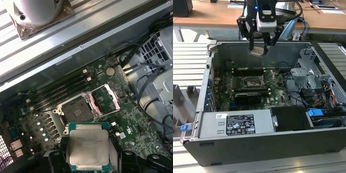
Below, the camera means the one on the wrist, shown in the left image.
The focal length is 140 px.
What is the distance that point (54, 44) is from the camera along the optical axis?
0.370 m

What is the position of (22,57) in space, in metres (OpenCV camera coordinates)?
(-0.168, -0.077, 0.367)

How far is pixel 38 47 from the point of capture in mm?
370

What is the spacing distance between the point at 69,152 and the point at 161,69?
242mm

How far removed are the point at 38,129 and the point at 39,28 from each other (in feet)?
0.835

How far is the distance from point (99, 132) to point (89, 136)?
12 mm

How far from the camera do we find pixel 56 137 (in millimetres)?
324

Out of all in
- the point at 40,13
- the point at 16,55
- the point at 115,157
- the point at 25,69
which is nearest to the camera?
the point at 115,157

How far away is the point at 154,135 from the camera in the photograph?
33.6cm

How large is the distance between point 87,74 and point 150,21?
162 millimetres

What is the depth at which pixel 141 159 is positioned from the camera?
0.111 metres

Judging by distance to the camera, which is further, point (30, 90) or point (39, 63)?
point (30, 90)

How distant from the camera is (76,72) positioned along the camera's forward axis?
1.124ft

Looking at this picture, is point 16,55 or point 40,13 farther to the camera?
point 16,55

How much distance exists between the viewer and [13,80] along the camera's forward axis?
0.630ft

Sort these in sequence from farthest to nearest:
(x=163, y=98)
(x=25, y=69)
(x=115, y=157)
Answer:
(x=163, y=98) → (x=25, y=69) → (x=115, y=157)

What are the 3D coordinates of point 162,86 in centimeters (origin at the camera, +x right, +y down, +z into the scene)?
(13.7, 0.1, 26.3)

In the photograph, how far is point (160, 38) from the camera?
0.273 m

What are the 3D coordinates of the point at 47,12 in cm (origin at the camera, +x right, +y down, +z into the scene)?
(-9.3, -17.6, 33.5)

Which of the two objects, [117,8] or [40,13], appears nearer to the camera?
[40,13]

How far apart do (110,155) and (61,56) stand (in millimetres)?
135

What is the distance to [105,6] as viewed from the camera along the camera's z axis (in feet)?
1.246

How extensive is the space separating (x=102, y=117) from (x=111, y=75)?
3.93 inches
